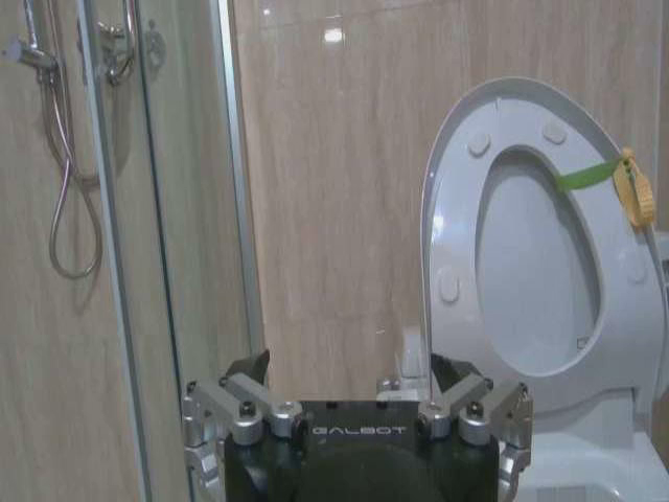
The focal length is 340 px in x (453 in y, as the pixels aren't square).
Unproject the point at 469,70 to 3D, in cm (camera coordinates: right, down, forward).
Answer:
(34.6, -36.3, 87.6)

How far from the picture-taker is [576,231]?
2.012ft

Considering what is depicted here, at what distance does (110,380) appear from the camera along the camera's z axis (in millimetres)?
999

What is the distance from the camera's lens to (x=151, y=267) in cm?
50.2

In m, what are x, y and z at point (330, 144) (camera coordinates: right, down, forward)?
(-0.017, -0.223, 0.903)

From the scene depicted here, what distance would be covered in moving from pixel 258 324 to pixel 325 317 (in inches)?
7.21

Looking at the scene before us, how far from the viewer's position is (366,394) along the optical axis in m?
0.917

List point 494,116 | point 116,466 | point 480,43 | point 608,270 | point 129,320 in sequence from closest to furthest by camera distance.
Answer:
point 129,320 → point 608,270 → point 494,116 → point 480,43 → point 116,466

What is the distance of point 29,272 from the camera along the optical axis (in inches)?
39.01

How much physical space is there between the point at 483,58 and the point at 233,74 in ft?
2.125

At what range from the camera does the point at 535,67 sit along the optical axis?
2.840 ft

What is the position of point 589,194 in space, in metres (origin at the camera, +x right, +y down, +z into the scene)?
(0.435, -0.081, 0.579)

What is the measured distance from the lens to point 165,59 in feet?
2.002

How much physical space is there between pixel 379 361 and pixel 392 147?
42.8 cm

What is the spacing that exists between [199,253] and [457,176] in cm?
51.0

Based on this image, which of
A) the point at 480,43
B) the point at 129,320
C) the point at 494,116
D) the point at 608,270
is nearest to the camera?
the point at 129,320

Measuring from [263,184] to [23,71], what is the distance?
0.725m

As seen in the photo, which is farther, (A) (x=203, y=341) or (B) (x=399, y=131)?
(B) (x=399, y=131)

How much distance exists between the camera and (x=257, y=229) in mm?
922

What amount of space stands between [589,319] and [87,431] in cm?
130.1

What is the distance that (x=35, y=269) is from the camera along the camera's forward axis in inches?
38.93

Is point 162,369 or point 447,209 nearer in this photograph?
point 162,369
